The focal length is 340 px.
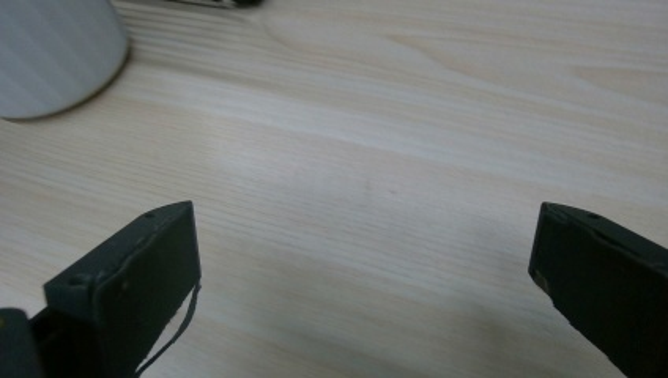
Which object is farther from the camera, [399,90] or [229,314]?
[399,90]

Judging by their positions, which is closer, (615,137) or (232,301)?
(232,301)

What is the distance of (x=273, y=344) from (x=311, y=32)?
0.493 feet

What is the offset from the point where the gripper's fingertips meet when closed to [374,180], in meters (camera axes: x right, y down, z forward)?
(0.007, -0.010, 0.023)

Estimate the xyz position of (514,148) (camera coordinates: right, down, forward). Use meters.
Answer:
(0.073, -0.016, 0.137)

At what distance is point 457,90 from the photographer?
0.154m

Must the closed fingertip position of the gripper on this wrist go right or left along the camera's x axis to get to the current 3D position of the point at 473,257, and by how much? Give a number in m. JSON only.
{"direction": "right", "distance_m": 0.040}

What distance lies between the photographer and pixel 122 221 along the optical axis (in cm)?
13.4

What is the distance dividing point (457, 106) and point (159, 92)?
0.142 m

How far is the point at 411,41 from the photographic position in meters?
0.170

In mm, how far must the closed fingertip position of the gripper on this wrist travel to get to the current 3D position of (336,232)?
18

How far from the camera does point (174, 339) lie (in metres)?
0.110

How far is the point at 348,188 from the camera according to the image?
0.134m

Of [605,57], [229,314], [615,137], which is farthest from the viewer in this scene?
[605,57]

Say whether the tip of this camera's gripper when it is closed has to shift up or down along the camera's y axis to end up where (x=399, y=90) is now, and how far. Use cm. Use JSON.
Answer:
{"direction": "up", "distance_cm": 5.1}

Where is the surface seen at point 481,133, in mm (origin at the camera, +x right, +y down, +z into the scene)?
(61, -23, 142)

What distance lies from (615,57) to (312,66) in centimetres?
14.0

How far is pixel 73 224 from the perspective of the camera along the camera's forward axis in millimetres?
136

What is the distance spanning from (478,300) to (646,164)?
3.46 inches

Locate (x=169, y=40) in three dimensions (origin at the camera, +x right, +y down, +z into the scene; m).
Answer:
(-0.090, -0.082, 0.187)

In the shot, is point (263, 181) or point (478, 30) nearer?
point (263, 181)

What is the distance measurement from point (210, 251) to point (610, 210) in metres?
0.146

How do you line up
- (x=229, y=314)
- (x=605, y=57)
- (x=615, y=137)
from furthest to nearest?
(x=605, y=57) > (x=615, y=137) > (x=229, y=314)

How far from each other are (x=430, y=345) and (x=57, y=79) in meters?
0.183

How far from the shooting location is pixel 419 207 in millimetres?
128

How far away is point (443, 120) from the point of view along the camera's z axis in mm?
146

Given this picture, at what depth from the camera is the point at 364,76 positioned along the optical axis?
16.1 cm
